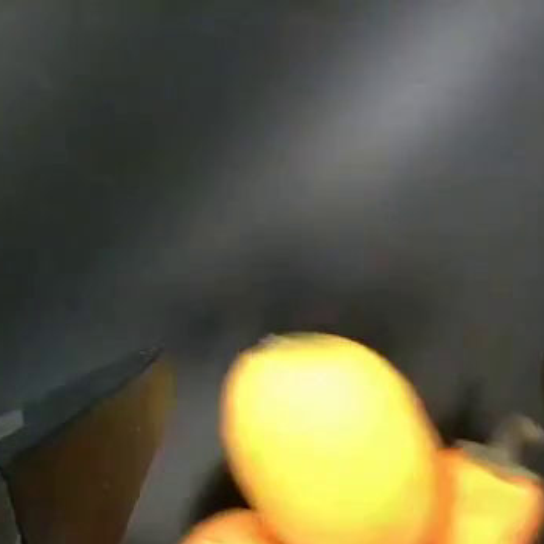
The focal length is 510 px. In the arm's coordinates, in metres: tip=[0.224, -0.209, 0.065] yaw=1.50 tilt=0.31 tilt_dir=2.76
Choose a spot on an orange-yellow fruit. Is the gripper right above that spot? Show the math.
Orange-yellow fruit: pixel (330, 434)
Spot straight below the gripper: (337, 340)
Gap right in the image ≈ -0.004 m
Gap up in the image ≈ -0.023 m
Image right, in the arm's axes = (cos(yaw), sin(yaw)) = (cos(1.50), sin(1.50)) = (0.071, 0.997)
Image up, in the arm's axes = (-sin(yaw), cos(yaw)) = (-0.997, 0.071)
Move = gap right · image right + gap up · image up = -0.004 · (0.071, 0.997) + (-0.023) · (-0.997, 0.071) = (0.023, -0.006) m
New position = tip + move = (0.224, -0.209) + (0.023, -0.006) = (0.247, -0.215) m
Distance to move = √(0.023² + (-0.006)²) = 0.024 m
Lined up (within 0.02 m)? 0.024 ≥ 0.02, so no
